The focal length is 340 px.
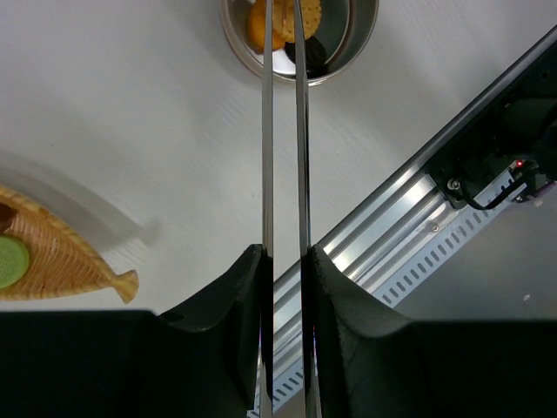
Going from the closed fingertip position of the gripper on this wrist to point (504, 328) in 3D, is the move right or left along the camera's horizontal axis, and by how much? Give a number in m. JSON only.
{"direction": "right", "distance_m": 0.021}

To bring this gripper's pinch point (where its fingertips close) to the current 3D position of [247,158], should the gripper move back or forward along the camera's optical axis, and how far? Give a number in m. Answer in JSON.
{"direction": "forward", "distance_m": 0.169}

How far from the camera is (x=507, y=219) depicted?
1.340 feet

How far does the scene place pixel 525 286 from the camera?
453mm

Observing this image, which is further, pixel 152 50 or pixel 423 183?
pixel 423 183

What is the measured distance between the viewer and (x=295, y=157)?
0.327 metres

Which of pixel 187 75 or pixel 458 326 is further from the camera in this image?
pixel 187 75

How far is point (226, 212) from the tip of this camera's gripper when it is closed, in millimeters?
192

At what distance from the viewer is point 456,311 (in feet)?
1.459

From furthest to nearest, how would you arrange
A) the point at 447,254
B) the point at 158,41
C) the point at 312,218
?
the point at 447,254 > the point at 312,218 > the point at 158,41

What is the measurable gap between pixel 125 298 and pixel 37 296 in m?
0.077

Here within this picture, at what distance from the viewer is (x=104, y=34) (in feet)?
0.861

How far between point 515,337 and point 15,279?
1.175 ft

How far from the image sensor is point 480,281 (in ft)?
1.427

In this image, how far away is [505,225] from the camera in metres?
0.411

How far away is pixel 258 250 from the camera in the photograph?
0.135m

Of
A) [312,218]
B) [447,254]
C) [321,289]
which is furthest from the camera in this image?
[447,254]

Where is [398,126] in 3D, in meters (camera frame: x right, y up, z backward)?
(0.115, 0.083, -0.339)

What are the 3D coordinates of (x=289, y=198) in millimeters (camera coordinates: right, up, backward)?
(6, 12, -341)

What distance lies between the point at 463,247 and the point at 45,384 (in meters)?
0.449

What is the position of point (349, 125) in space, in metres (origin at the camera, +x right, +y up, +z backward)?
(0.064, 0.081, -0.328)

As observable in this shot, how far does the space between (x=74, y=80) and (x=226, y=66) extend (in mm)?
122

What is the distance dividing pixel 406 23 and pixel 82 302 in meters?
0.406

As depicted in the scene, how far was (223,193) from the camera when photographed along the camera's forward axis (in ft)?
1.067

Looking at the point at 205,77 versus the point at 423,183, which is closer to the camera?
the point at 205,77

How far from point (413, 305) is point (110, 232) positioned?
0.357 metres

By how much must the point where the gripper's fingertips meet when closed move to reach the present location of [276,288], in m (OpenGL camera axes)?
(-0.008, -0.068, -0.224)
